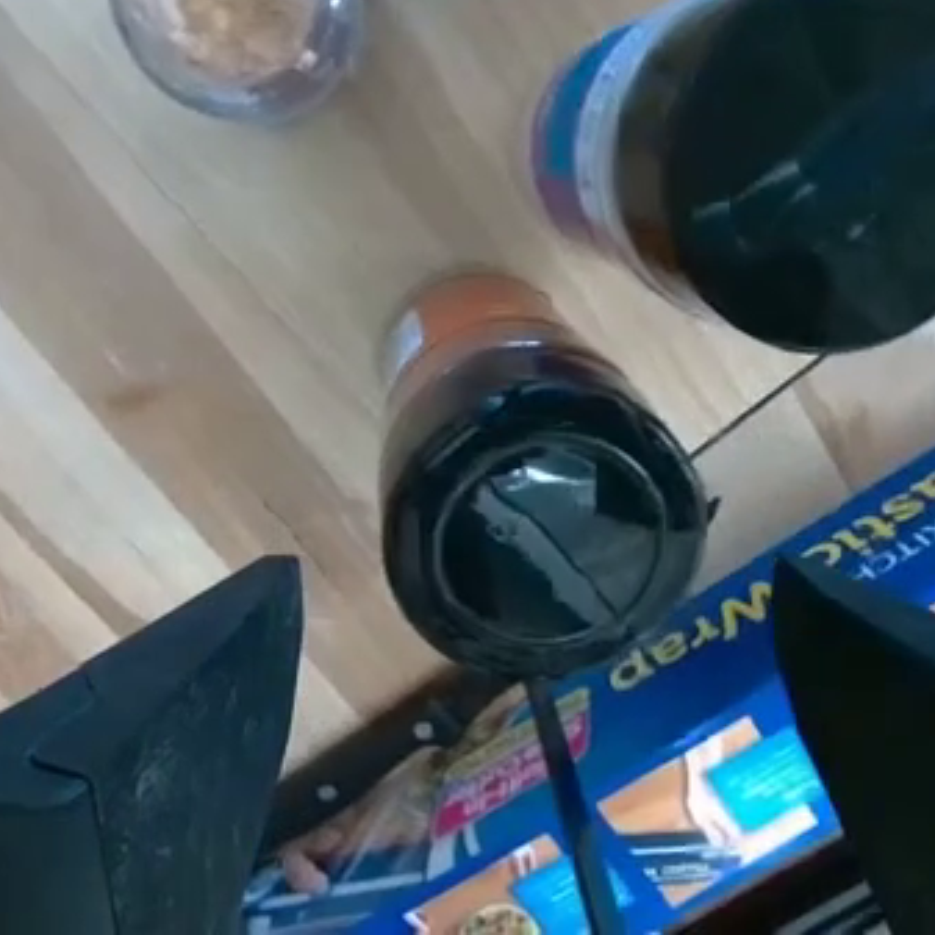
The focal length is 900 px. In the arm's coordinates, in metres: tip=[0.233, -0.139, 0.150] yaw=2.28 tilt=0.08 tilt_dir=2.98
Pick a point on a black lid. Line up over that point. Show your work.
Black lid: pixel (542, 536)
Spot straight below the gripper: (533, 553)
Error right in the image ≈ 0.001 m
Error up in the image ≈ 0.002 m
Image right, in the arm's axes = (cos(yaw), sin(yaw)) = (cos(2.28), sin(2.28)) = (-0.651, 0.759)
Image up, in the arm's axes = (-sin(yaw), cos(yaw)) = (-0.759, -0.651)
Move = error right × image right + error up × image up = 0.001 × (-0.651, 0.759) + 0.002 × (-0.759, -0.651) = (-0.002, -0.001) m
New position = tip + move = (0.233, -0.139) + (-0.002, -0.001) = (0.231, -0.140) m
Length of the move = √((-0.002)² + (-0.001)²) = 0.002 m
Lined up before the move (within 0.02 m)? 0.002 < 0.02, so yes
